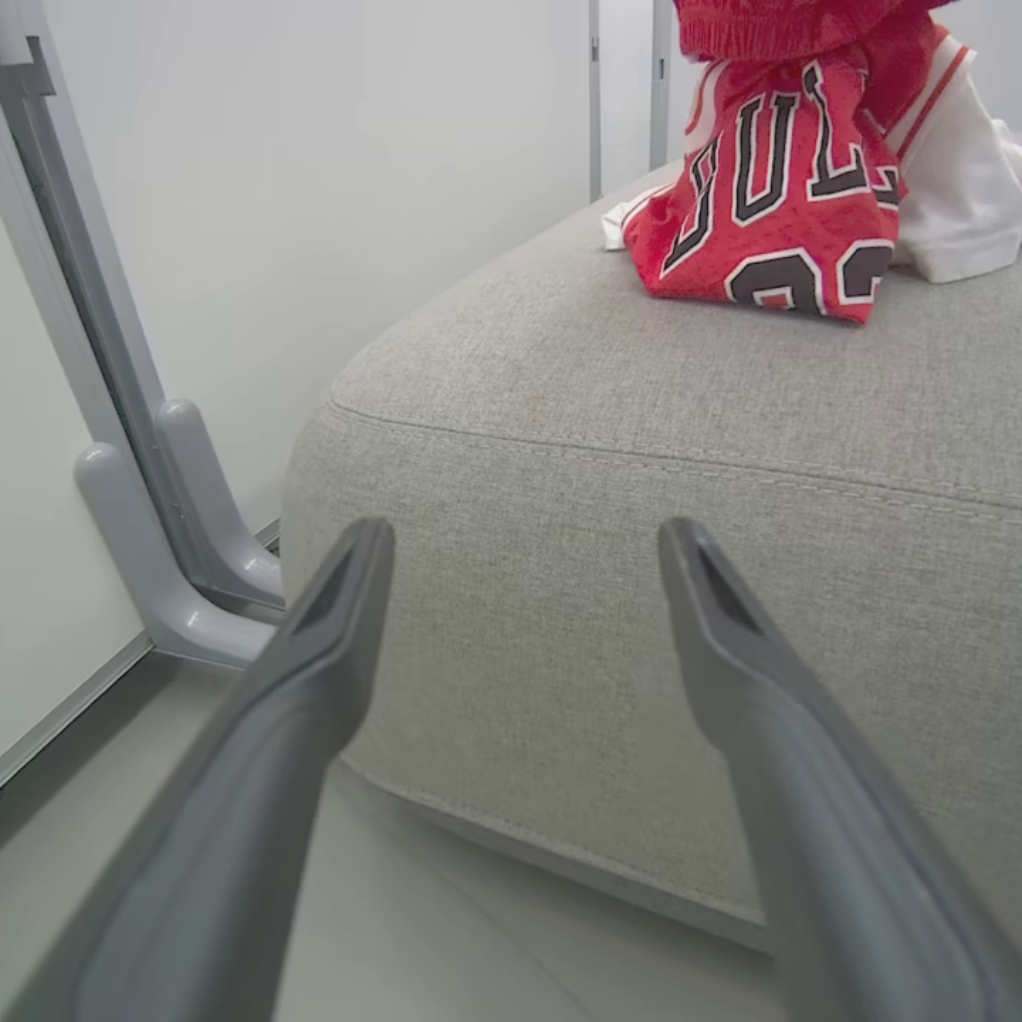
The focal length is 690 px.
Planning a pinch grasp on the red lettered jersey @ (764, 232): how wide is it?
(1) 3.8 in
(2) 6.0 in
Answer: 1
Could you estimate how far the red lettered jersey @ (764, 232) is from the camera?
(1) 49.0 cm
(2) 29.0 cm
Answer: 2
